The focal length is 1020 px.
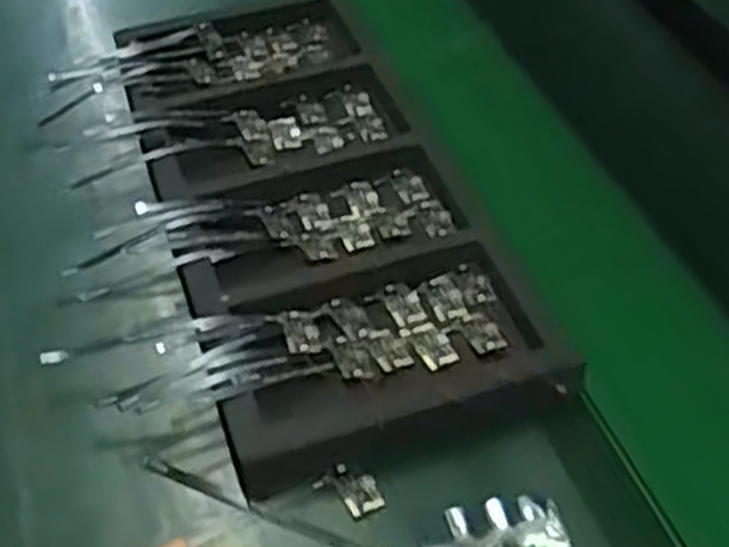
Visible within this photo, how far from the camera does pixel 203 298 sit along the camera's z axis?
0.688 metres

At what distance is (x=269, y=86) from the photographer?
0.872 metres

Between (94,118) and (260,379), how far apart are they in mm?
342

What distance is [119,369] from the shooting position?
2.145 ft

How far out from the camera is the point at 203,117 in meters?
0.851

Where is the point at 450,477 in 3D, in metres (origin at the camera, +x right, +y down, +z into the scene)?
(0.052, 0.122, 0.619)

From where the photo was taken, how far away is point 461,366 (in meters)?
0.659

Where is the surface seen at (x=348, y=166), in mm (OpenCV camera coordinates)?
(-13, -85, 809)

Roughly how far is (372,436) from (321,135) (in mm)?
328

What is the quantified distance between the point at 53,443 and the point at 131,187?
0.248 m

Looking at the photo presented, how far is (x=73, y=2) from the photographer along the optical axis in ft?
3.439

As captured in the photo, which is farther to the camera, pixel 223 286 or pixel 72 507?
pixel 223 286

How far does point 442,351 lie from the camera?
26.53 inches

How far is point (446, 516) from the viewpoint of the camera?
596 mm

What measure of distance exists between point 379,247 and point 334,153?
0.118m

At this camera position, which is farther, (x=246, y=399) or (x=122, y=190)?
(x=122, y=190)

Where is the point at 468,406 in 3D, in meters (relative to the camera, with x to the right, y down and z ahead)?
(0.063, 0.081, 0.627)

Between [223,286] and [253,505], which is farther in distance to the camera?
[223,286]

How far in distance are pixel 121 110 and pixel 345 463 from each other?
1.373 ft

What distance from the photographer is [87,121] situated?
0.868 metres

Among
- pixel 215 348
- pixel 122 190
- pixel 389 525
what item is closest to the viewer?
pixel 389 525

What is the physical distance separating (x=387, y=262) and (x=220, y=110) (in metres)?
0.240

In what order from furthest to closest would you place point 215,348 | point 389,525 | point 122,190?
point 122,190, point 215,348, point 389,525
